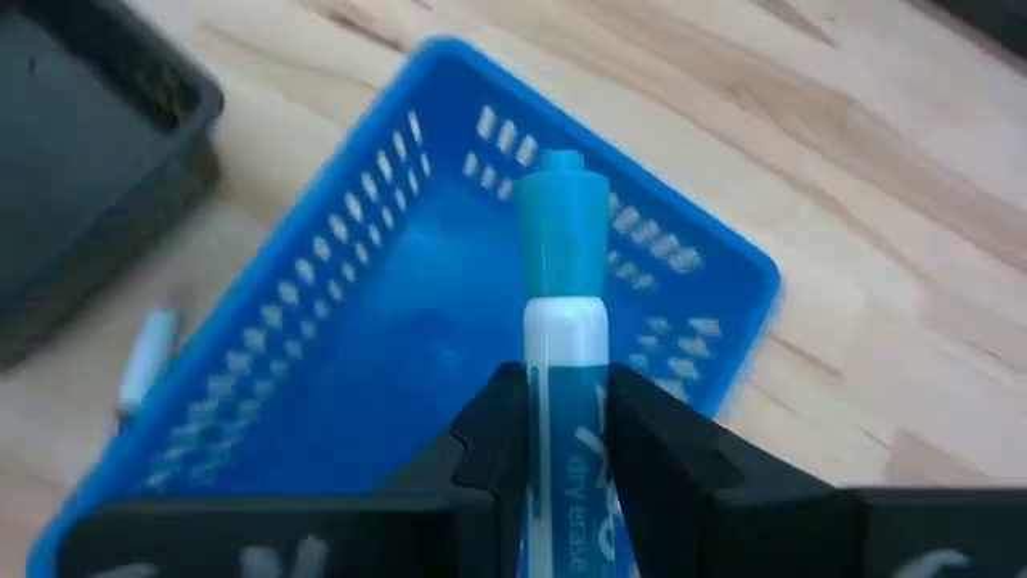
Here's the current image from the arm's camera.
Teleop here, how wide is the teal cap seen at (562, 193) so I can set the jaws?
Looks like 1.6 cm.
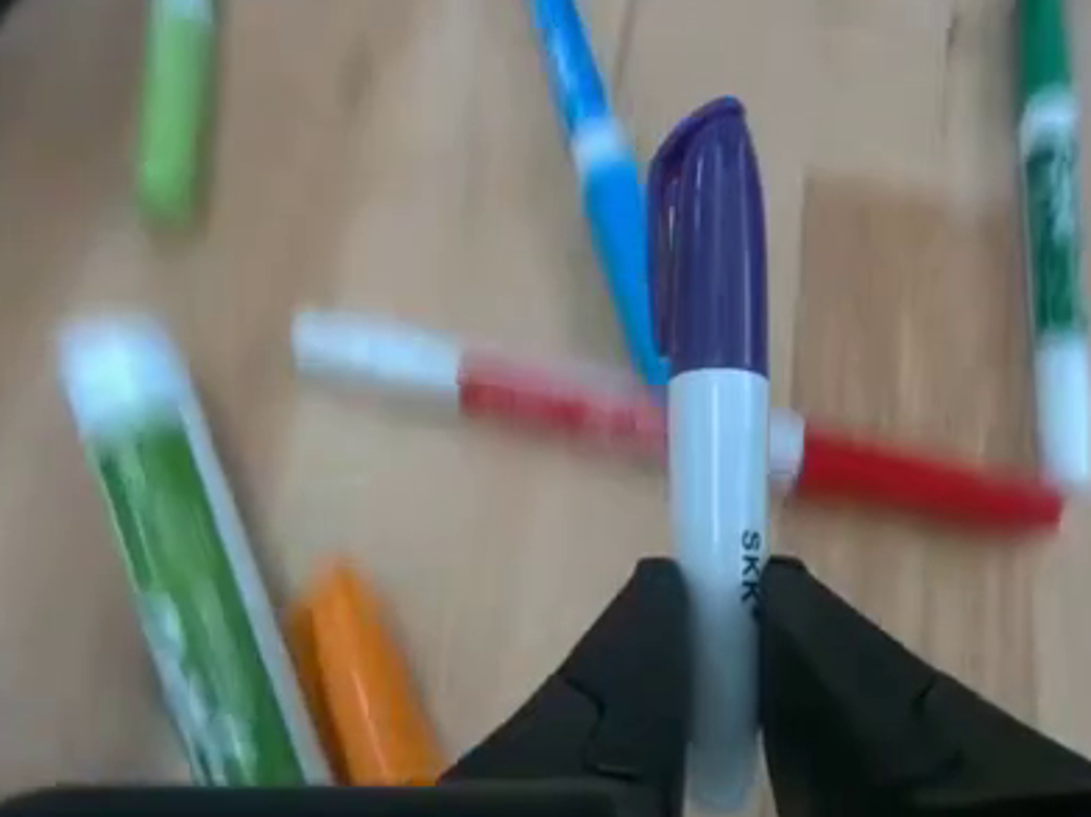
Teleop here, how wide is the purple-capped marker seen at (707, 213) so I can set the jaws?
Looks like 1.1 cm.
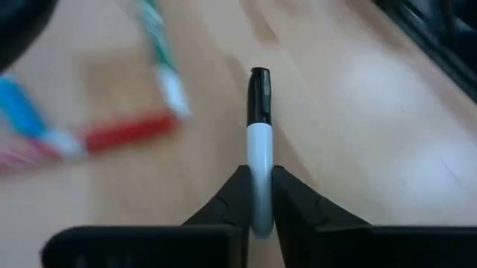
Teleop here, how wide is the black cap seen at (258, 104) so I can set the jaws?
Looks like 1.2 cm.
